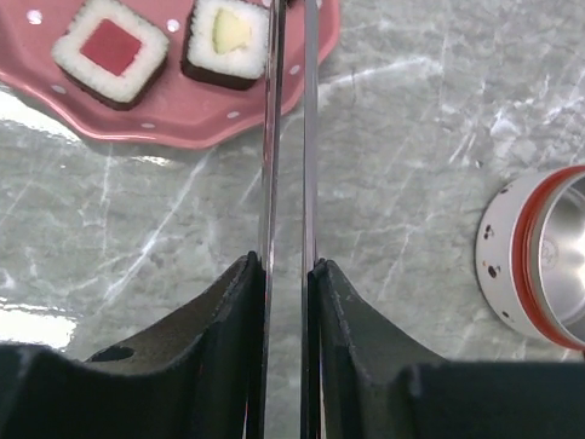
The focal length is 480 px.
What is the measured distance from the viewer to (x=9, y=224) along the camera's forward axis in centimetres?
23.7

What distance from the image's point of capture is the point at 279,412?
27.6 cm

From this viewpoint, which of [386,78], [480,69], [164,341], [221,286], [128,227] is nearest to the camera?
[164,341]

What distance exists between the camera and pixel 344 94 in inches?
11.43

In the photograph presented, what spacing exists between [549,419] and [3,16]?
0.894ft

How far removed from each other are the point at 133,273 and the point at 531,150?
10.94 inches

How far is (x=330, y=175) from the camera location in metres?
0.287

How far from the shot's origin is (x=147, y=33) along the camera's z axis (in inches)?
8.85

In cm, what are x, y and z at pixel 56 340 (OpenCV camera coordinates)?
(-11.9, 6.1, 24.3)

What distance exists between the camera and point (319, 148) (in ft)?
0.936

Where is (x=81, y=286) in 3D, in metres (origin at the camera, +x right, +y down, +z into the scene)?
(-0.108, 0.034, 0.247)

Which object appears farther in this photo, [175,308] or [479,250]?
[479,250]

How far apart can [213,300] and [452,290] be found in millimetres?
242

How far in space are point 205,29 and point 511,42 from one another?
0.223 metres

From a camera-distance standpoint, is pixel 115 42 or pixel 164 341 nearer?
pixel 164 341

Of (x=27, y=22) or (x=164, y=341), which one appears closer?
(x=164, y=341)

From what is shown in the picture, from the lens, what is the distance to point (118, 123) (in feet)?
0.783

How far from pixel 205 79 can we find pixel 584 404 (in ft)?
0.792

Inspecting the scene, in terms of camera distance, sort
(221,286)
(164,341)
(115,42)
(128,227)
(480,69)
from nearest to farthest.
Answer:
(164,341)
(221,286)
(115,42)
(128,227)
(480,69)

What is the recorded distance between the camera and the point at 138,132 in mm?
235

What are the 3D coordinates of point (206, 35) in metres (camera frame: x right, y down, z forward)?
(-0.043, -0.091, 0.234)

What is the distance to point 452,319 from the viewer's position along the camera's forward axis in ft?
1.020

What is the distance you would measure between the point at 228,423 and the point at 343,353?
0.132 feet
